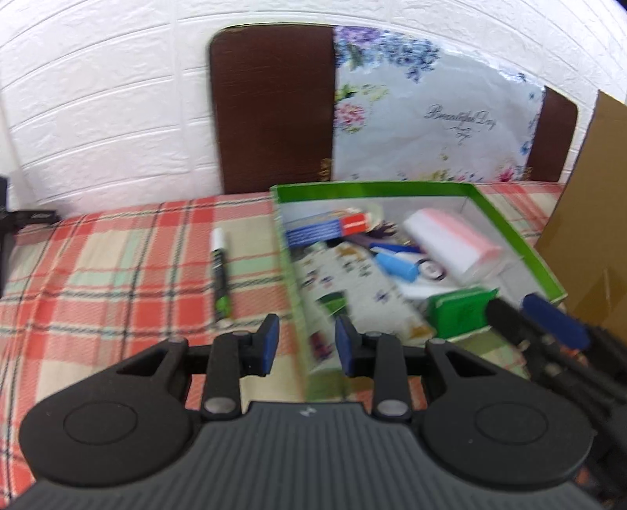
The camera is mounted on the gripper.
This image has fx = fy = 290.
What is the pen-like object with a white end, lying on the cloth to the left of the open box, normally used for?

It is normally used for writing or drawing.

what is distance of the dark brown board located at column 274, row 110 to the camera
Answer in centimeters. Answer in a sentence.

The distance between the lens and the dark brown board located at column 274, row 110 is 37.1 centimeters.

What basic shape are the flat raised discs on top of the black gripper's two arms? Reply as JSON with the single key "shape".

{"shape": "circle"}

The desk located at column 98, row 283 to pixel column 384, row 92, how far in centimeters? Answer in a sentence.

A string stretched from the desk located at column 98, row 283 to pixel column 384, row 92 would measure 46.6 centimeters.

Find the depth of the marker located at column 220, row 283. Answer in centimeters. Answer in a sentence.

Along the camera's viewing axis, the marker located at column 220, row 283 is 29.2 centimeters out.

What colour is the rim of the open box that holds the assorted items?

Green

